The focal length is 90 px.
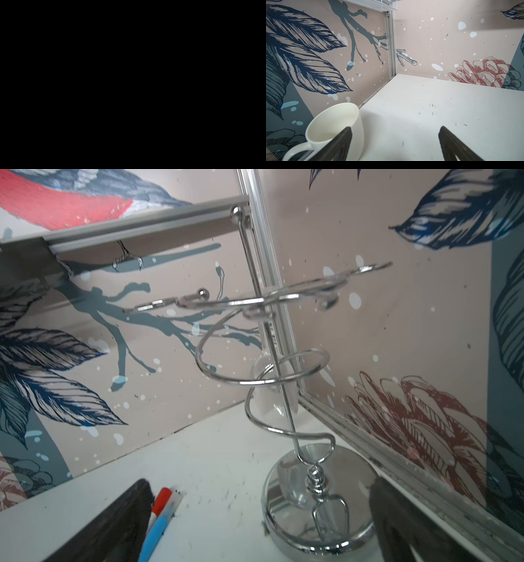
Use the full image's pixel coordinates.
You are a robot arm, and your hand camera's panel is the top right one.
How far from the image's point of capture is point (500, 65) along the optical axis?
39.5 centimetres

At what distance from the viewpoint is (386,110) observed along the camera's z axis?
31.3cm

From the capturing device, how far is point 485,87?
0.39m

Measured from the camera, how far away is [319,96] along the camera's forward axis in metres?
0.27

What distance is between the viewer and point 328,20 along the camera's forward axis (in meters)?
0.27

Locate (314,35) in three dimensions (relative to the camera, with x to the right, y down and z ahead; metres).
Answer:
(-0.215, -0.109, 0.243)

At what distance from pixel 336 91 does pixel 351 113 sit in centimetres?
16.8

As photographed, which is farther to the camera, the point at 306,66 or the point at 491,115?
the point at 491,115

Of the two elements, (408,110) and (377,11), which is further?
(377,11)

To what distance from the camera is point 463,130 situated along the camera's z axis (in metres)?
0.23

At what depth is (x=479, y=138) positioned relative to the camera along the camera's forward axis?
215mm

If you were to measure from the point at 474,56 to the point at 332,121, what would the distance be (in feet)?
1.92

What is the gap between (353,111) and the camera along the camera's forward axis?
19.0 cm

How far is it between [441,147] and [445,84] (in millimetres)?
403

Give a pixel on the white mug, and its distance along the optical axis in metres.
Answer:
[333,125], 0.187 metres

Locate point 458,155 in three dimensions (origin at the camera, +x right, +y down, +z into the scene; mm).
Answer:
(47, 53, 66)

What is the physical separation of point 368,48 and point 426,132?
38.4 cm

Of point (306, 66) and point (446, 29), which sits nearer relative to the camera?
point (306, 66)
